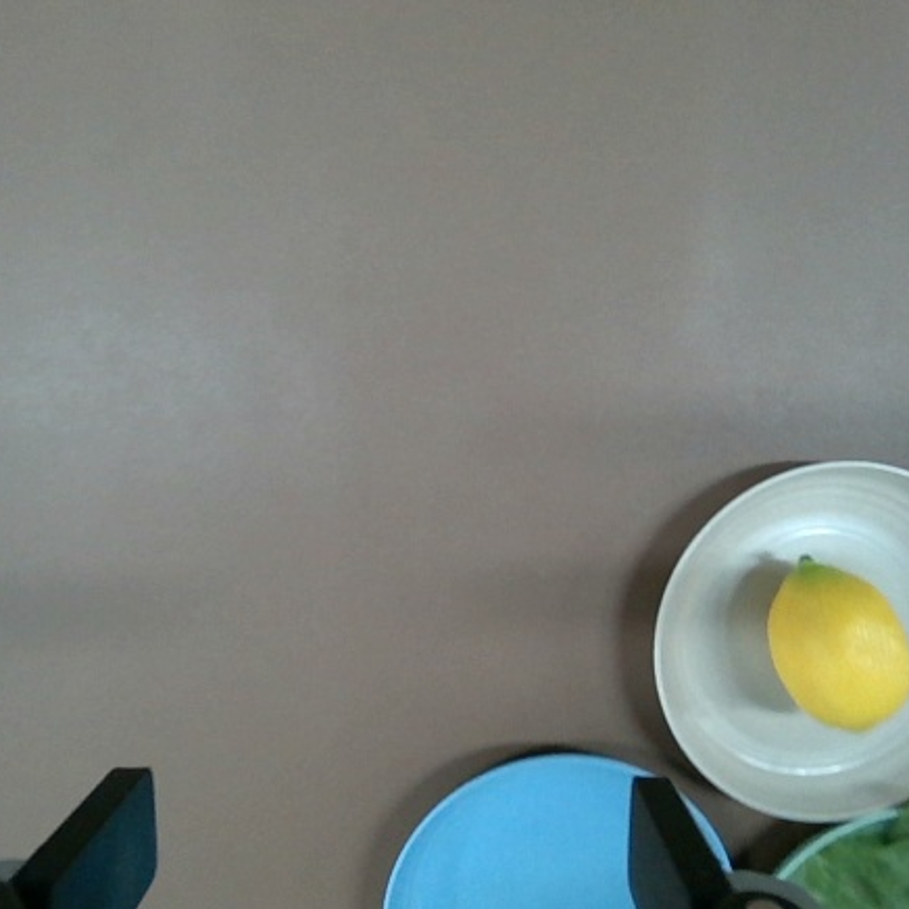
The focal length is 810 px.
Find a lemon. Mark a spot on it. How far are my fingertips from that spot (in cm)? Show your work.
Where the fingertips would meet: at (393, 814), depth ≈ 16.4 cm
Lemon: at (843, 657), depth ≈ 38.1 cm
Forward = object depth - fingertip depth = 38.1 - 16.4 = 21.7 cm
Right of the fingertips ≈ 20.0 cm
Down from the fingertips ≈ 0.8 cm
Total distance = √(forward² + right² + down²) = √(21.7² + 20.0² + 0.8²) = 29.5 cm
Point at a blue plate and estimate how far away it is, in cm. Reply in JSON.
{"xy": [509, 901], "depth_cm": 45.7}
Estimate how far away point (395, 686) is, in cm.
44.6
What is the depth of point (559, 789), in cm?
44.4
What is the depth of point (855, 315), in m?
0.428
